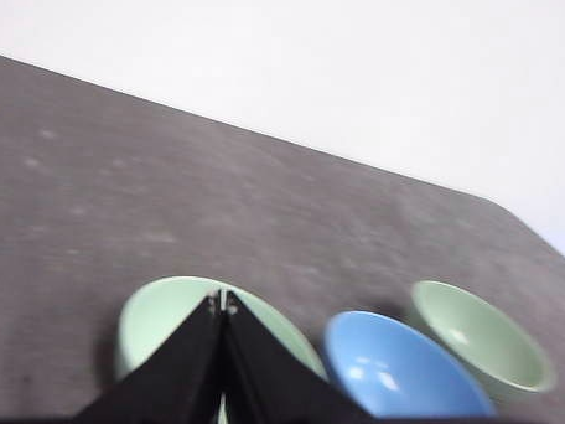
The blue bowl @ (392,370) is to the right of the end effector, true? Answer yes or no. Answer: yes
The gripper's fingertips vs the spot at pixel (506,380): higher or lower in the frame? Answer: higher
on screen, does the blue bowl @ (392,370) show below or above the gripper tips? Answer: below
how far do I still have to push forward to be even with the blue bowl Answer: around 279 mm
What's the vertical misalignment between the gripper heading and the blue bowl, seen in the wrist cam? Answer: down 231 mm
